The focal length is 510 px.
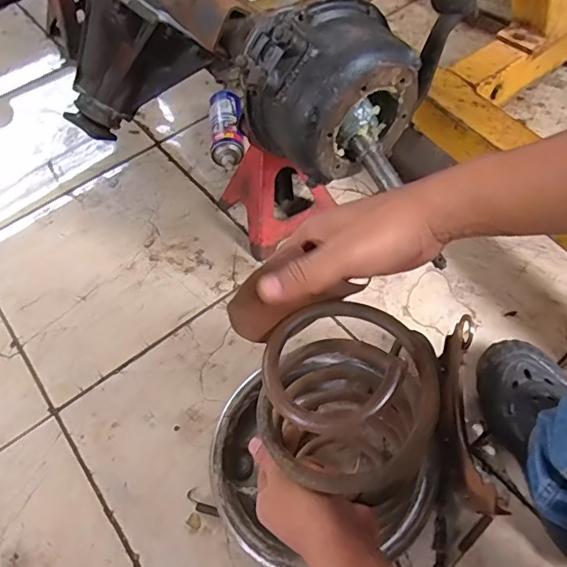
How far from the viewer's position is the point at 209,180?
0.977m

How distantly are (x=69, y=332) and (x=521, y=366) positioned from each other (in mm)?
664

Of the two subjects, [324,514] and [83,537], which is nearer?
[324,514]

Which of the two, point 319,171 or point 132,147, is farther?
point 132,147

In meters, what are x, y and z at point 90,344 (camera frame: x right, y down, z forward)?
(-0.300, 0.094, 0.800)

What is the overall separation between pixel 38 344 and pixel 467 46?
107.6 centimetres

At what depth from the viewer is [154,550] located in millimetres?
627

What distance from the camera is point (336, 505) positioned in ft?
1.204

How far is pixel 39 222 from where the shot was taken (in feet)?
3.093

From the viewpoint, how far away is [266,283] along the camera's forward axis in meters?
0.318

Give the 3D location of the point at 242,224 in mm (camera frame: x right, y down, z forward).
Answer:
(-73, -106, 917)

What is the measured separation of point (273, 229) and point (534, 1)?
0.555 m

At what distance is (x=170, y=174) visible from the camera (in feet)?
3.280

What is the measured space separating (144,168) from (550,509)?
0.867 meters

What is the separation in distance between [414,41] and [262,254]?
75.1 cm

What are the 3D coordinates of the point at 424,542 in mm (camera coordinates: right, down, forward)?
(168, 307, 609)

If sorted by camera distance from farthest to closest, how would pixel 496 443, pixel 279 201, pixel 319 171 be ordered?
pixel 279 201 → pixel 496 443 → pixel 319 171

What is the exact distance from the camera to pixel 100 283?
86.0 cm

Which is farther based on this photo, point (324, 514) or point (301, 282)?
point (324, 514)

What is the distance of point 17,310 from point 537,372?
0.784m

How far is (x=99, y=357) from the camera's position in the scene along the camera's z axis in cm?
78.6

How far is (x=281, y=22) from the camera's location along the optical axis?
19.96 inches

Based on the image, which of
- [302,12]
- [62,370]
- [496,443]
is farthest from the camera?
[62,370]
